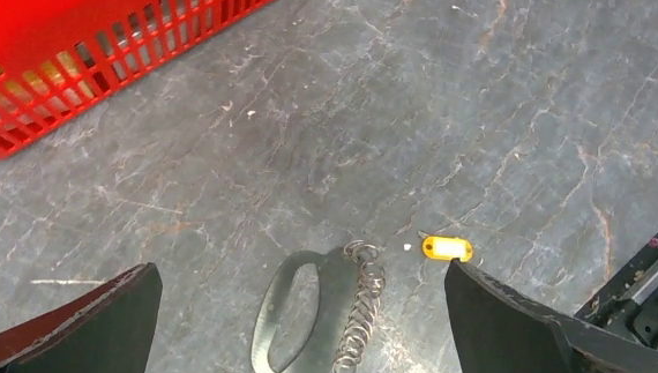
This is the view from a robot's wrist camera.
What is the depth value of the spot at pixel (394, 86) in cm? Roughly 53.7 cm.
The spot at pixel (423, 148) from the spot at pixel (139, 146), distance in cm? Roughly 28.2 cm.
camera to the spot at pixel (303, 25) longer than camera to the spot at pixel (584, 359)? Yes.
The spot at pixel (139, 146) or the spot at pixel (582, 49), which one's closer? The spot at pixel (139, 146).
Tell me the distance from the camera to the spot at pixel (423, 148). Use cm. Roughly 51.6 cm.
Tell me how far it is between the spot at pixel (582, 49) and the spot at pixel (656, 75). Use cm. Roughly 9.0 cm.
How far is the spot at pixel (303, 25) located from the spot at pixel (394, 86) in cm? Roughly 11.9 cm.
